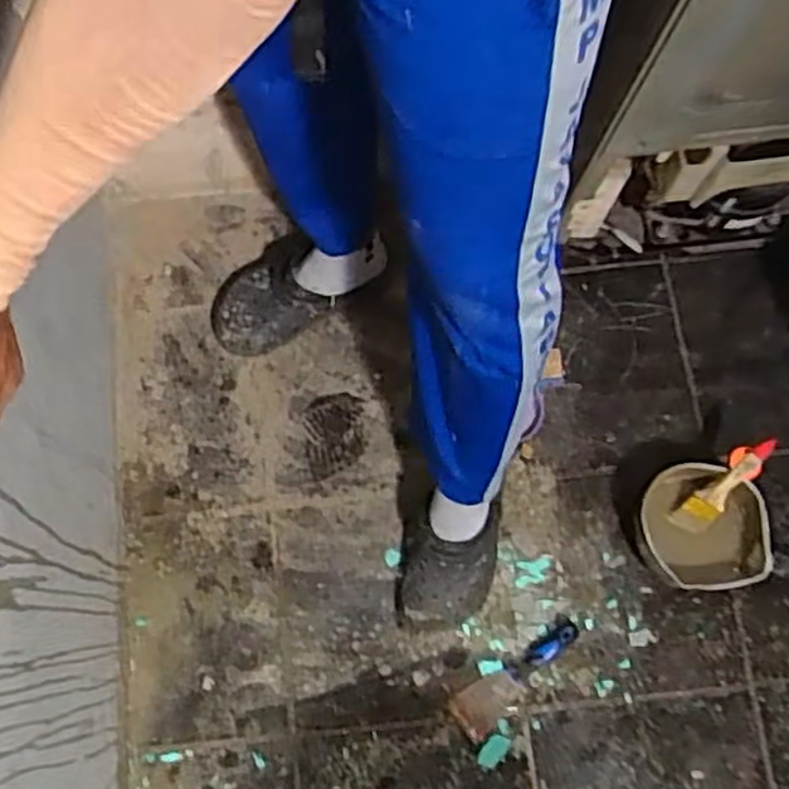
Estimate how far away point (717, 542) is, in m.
1.056
